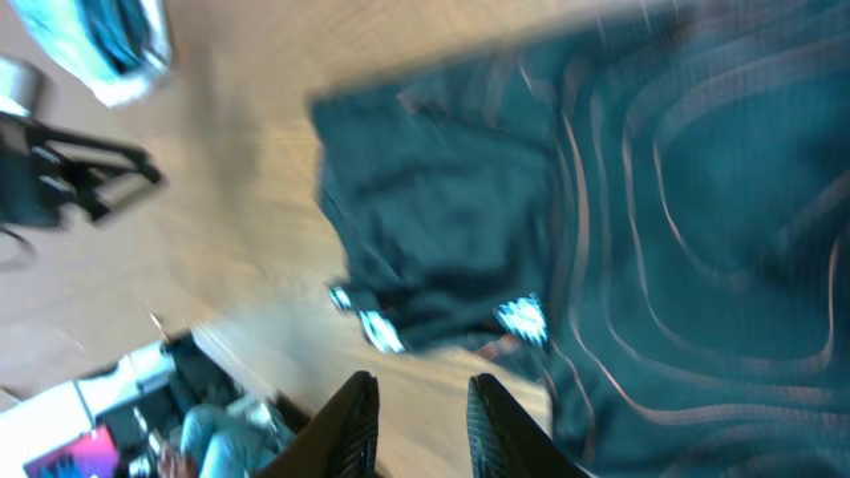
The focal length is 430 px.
side offset the small tag @ (521, 318)	Right by 55 millimeters
gripper advance to level with the small tag @ (521, 318)	129 millimeters
